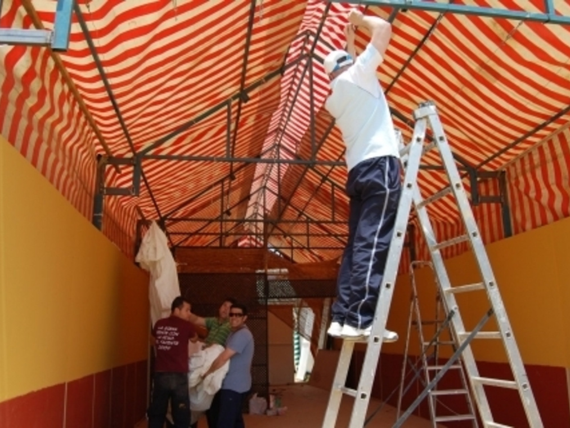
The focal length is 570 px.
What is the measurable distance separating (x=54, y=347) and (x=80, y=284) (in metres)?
0.70

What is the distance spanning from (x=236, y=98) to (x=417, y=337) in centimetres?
415

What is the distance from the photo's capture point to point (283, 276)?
8.89 meters

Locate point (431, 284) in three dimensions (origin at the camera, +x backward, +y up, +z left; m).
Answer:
(-7.31, -0.91, -1.88)

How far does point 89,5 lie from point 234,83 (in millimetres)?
2240

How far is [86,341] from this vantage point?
4.29 metres

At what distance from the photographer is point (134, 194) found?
541 cm

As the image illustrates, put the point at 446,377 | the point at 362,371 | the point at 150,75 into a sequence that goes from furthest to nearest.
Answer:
1. the point at 446,377
2. the point at 150,75
3. the point at 362,371

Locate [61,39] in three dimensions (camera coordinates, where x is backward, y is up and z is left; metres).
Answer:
(-2.46, 0.75, 0.97)

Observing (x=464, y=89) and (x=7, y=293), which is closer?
(x=7, y=293)

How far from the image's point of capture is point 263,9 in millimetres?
4343

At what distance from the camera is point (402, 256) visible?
921 centimetres

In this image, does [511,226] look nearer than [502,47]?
No

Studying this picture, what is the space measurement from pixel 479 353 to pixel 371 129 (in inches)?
169

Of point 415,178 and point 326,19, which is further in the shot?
point 326,19

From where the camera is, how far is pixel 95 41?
3.63 meters

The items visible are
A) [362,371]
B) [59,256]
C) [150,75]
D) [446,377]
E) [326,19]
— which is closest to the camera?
[362,371]

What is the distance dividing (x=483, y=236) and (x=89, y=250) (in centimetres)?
446

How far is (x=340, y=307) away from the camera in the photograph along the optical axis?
2.44 m

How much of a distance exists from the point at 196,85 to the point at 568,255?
3.43 meters

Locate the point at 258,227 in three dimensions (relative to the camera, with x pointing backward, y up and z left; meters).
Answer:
(-14.24, -0.33, 0.66)

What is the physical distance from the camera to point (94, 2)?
3.30 meters

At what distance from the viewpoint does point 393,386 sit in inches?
338
